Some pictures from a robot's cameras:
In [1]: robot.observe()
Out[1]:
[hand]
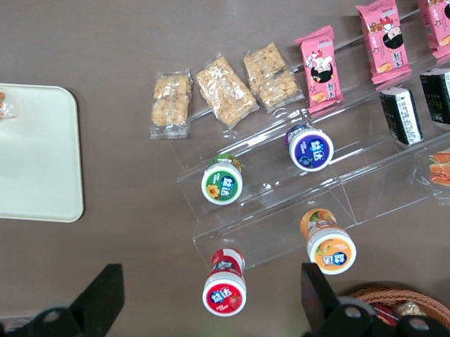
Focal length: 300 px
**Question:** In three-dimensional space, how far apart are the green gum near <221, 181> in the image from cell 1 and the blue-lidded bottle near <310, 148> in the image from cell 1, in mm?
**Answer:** 123 mm

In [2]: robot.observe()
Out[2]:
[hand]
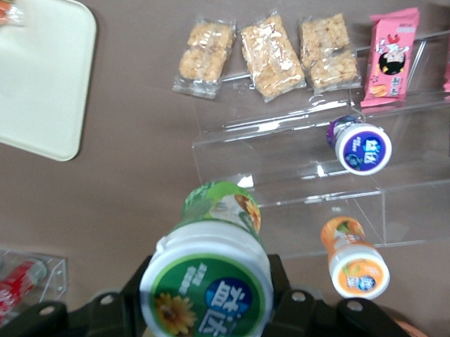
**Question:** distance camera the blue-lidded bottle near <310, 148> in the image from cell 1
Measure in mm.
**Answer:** 388 mm

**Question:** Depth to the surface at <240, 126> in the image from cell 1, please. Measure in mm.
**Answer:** 555 mm

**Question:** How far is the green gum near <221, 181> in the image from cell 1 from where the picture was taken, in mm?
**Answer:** 405 mm

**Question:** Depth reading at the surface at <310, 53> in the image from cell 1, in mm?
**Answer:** 453 mm

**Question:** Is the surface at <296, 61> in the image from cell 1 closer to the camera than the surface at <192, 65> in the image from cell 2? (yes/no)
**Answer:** No

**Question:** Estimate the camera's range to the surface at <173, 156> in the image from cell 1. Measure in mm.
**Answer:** 579 mm

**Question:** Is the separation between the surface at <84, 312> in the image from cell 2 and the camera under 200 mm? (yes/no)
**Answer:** Yes

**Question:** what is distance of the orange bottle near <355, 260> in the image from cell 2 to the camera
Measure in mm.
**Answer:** 291 mm

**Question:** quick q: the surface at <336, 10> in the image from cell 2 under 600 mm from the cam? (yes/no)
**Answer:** Yes

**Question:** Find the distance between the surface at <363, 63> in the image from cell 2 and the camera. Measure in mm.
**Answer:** 430 mm

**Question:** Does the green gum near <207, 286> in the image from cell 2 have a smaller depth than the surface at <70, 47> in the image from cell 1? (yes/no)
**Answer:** Yes

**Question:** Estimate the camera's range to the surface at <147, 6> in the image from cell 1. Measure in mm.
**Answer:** 515 mm

